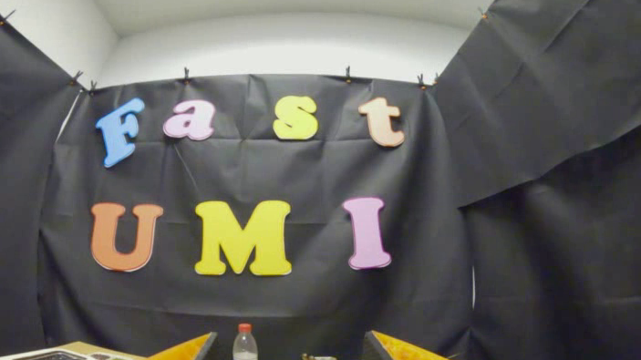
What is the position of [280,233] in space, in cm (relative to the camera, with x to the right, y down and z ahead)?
(-14.6, 22.5, 105.4)

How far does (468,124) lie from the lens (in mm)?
1098

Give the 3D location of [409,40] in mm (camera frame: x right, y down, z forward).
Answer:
(650, -1157, 1806)

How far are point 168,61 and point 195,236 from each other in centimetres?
132.9

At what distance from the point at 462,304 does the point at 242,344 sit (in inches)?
33.28

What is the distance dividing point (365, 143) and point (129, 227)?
41.08 inches

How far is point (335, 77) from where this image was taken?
1.379m

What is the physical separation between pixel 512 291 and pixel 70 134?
6.313 ft

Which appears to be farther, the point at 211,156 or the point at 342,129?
the point at 342,129

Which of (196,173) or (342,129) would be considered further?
(342,129)

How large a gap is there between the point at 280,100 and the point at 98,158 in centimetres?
88.4

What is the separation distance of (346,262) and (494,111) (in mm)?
853

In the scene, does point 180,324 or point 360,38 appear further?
point 360,38

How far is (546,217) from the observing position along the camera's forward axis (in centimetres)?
67.2

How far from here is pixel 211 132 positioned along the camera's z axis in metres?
1.165

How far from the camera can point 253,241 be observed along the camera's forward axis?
102.5 cm

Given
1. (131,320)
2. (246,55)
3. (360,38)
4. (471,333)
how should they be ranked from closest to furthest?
(131,320), (471,333), (246,55), (360,38)

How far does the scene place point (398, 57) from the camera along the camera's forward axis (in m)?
1.688

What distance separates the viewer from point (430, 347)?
0.898m

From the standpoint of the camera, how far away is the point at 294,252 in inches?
40.67

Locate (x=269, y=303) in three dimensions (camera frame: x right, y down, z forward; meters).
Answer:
(-0.176, 0.493, 0.936)

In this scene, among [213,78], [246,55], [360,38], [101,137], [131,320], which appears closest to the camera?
[131,320]

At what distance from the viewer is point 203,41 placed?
1638 millimetres
